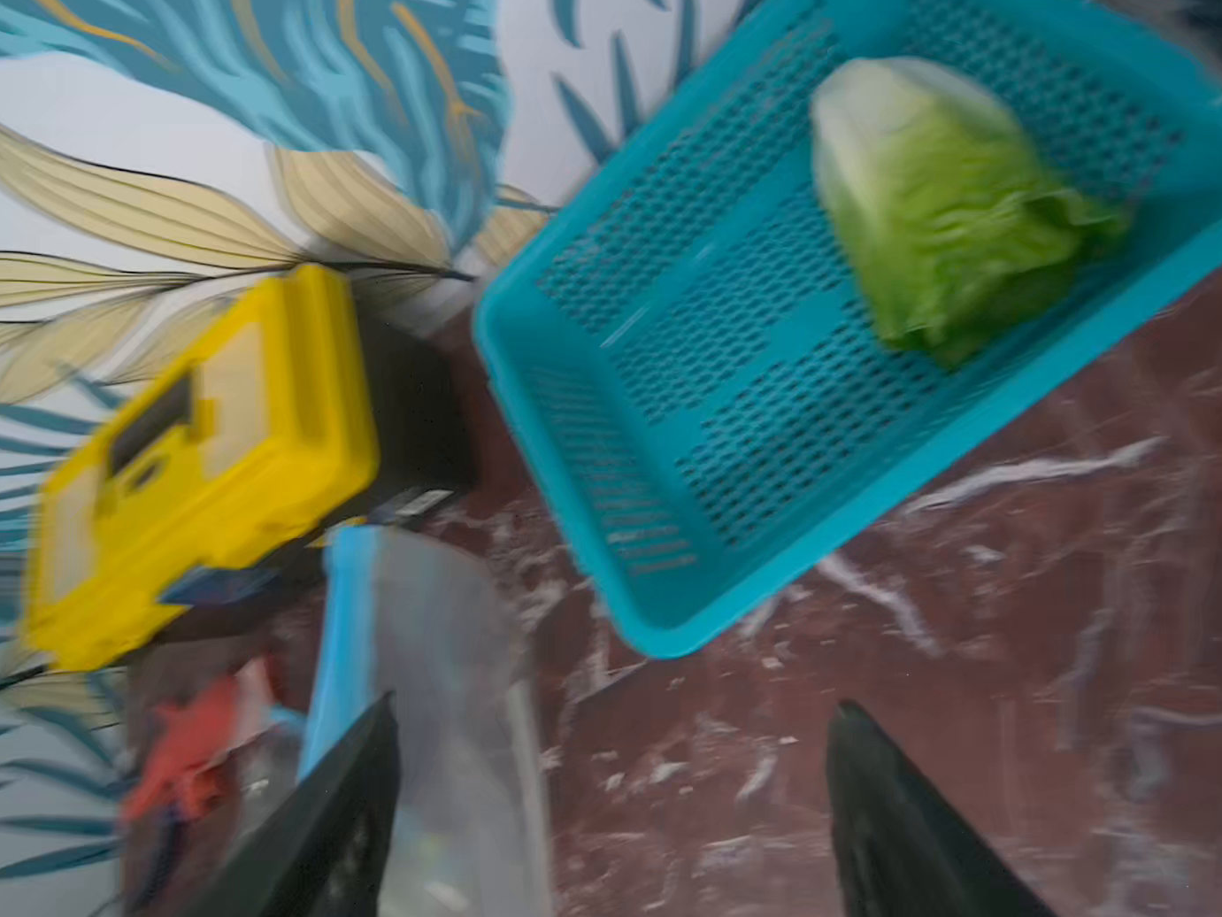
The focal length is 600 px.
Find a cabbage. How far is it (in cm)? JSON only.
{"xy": [967, 232], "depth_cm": 28.8}
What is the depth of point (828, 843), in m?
0.340
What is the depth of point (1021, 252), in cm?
28.3
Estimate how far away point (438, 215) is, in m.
0.534
